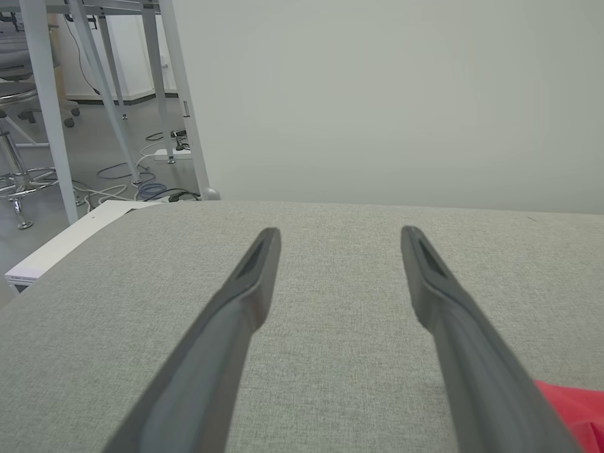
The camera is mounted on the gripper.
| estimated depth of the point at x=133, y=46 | 108.8 inches |
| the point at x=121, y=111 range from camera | 107.1 inches |
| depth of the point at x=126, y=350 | 10.6 inches |
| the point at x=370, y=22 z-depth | 20.4 inches |
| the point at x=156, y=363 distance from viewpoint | 10.0 inches |
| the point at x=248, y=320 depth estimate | 3.0 inches |
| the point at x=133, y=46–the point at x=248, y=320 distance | 137.2 inches |
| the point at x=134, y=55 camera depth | 110.6 inches |
